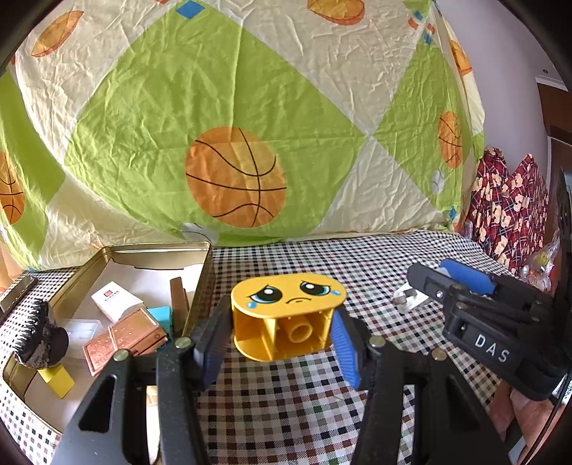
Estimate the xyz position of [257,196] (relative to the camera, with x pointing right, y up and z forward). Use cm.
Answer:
(-3.4, 7.4, 33.3)

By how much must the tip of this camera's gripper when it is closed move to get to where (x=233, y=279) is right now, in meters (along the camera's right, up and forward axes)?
(-0.066, -0.015, 0.176)

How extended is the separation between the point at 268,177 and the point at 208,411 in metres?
0.310

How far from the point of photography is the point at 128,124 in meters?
0.227

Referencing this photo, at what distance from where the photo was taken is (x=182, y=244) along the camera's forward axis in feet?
0.984

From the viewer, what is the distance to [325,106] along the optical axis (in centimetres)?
30.4

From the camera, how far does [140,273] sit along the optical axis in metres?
0.292

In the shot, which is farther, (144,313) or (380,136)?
(380,136)

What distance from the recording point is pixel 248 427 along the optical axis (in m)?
0.120

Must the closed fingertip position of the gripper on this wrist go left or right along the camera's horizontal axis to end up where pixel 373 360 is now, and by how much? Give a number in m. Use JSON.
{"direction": "right", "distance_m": 0.036}

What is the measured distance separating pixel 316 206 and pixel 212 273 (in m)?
0.206

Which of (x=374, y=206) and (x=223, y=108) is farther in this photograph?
(x=374, y=206)

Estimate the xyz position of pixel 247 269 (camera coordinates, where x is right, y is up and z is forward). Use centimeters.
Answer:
(-4.9, -3.8, 33.1)

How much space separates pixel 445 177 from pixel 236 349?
1.999 feet

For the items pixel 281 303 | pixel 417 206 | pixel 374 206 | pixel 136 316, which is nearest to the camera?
pixel 281 303

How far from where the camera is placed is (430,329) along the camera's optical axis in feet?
0.673

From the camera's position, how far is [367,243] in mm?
421

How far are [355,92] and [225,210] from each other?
31.1 centimetres

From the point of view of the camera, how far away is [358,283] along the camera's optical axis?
302 mm

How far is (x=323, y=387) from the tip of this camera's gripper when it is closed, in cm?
10.0

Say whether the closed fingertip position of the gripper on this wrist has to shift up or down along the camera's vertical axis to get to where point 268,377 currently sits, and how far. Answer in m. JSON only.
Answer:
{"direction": "down", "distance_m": 0.083}

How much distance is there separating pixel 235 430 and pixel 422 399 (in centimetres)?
13.6

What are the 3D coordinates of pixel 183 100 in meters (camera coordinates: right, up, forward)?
(-0.136, 0.205, 0.240)

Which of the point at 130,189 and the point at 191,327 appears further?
the point at 130,189

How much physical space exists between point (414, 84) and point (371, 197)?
30.2cm

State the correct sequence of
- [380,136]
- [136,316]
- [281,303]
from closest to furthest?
[281,303], [136,316], [380,136]

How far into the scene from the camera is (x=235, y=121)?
0.277 m
